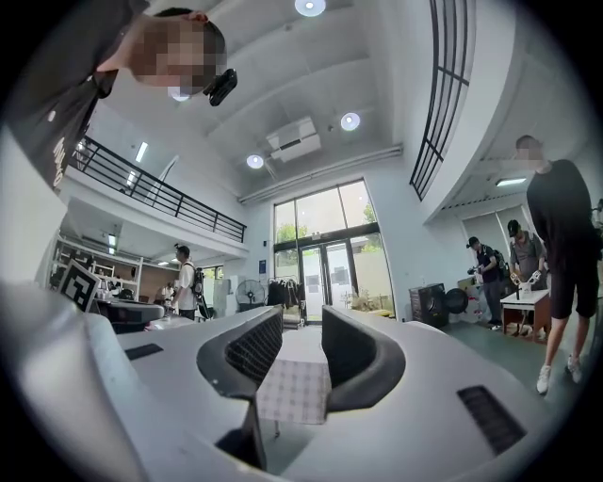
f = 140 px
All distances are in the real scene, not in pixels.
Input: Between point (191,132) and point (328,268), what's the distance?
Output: 6.03 m
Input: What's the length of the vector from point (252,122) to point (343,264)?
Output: 4.94 m
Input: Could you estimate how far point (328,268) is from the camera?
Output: 3.91 m
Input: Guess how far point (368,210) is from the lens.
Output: 3.91 m
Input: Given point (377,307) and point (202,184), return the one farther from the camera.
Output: Point (202,184)
